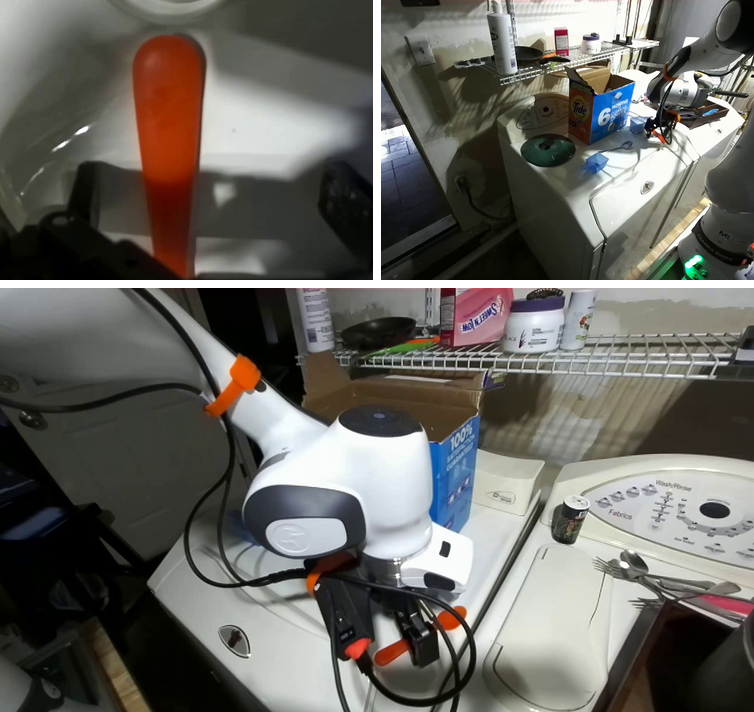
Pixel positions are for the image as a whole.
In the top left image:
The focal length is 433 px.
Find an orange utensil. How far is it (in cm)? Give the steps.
Pixel: (167, 127)
Edge pixels: (140, 154), (200, 157)
Size in the image = √((200 - 140)² + (157 - 154)²) = 60 px
Real size ≈ 2.2 cm
Depth = focal length · real size / size in the image = 433 · 2.2 / 60 = 15.9 cm
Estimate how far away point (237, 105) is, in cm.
15.7
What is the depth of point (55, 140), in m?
0.163
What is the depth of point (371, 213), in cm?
12.8
